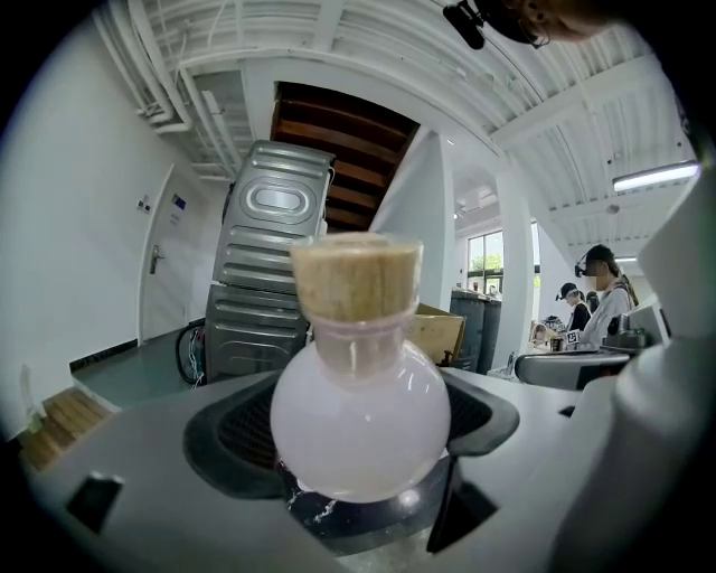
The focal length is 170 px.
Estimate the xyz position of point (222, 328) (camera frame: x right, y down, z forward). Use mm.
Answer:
(-648, 199, 665)

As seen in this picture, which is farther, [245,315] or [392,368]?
[245,315]

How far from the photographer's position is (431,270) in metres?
1.124

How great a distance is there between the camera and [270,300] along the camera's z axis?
74.4 centimetres

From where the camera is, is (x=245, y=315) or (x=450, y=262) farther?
(x=450, y=262)

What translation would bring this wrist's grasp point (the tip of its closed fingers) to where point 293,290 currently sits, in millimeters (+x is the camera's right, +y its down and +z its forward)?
(-318, -36, 671)

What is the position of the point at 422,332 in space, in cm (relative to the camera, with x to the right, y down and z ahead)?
(27.4, 19.8, 68.3)

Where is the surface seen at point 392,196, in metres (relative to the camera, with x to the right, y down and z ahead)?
(0.396, -1.060, 1.814)

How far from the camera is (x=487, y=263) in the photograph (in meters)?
3.743

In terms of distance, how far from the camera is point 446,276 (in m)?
1.024

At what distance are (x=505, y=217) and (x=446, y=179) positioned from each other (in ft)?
2.710

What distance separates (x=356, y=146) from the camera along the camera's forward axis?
1.319 meters

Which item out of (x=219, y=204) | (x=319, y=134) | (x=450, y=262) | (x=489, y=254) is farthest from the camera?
(x=489, y=254)

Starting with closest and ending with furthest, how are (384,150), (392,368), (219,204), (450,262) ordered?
1. (392,368)
2. (450,262)
3. (384,150)
4. (219,204)

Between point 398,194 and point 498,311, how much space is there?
162.9cm

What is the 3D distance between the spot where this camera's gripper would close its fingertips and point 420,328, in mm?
632

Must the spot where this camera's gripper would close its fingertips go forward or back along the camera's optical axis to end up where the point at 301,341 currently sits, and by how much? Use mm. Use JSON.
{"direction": "forward", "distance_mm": 681}

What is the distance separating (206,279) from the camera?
241.0 cm

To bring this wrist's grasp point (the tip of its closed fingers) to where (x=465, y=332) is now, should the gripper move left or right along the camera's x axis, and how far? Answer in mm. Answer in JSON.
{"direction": "right", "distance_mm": 875}

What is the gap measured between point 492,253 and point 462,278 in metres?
1.039

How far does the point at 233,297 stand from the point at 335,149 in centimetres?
155.1

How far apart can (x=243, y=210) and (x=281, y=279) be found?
1.293 feet

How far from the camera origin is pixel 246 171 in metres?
0.683

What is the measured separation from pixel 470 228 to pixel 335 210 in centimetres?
343.2

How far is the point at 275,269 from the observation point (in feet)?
2.466

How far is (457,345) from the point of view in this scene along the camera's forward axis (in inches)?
30.77
